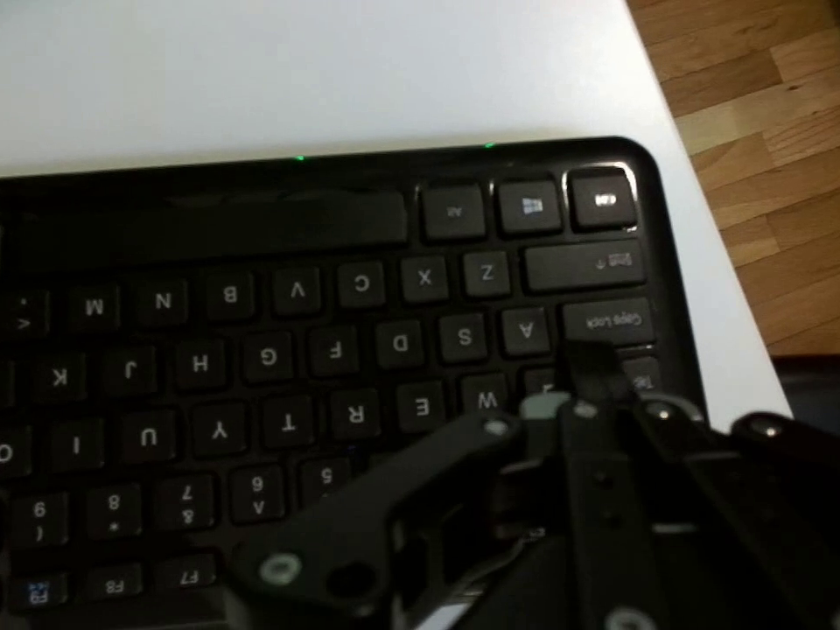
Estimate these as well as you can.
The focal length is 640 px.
Query: How far off is the keyboard at pixel [197, 331] from whoever took this picture, in mm?
Result: 187 mm
Query: How wide is the key at pixel [259, 479], so I know how far to open the claw, in mm?
Result: 14 mm
Query: Report the point-to-point distance between the keyboard at pixel [197, 331] and the key at pixel [259, 479]. Give it in mm.
Result: 47 mm
